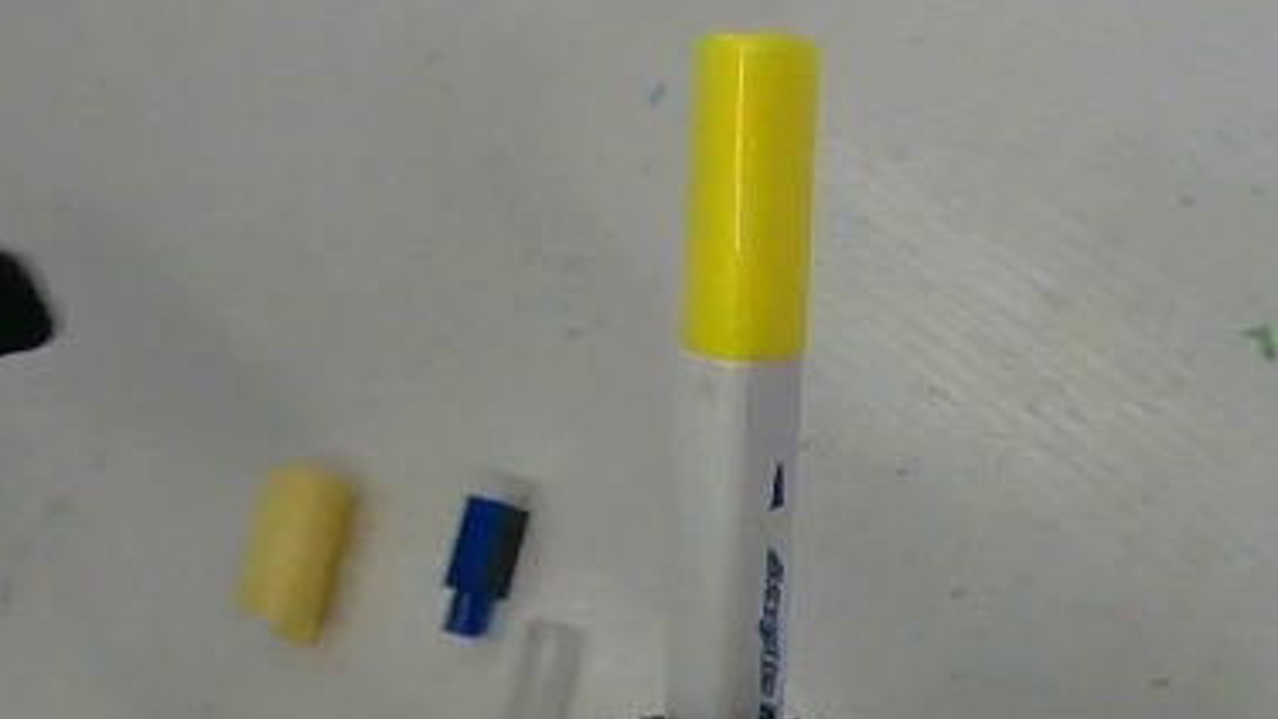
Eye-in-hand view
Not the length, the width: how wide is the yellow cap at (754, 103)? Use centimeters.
1.2 cm
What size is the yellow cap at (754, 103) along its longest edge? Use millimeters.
30 mm
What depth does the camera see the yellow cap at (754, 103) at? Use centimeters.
12.6 cm
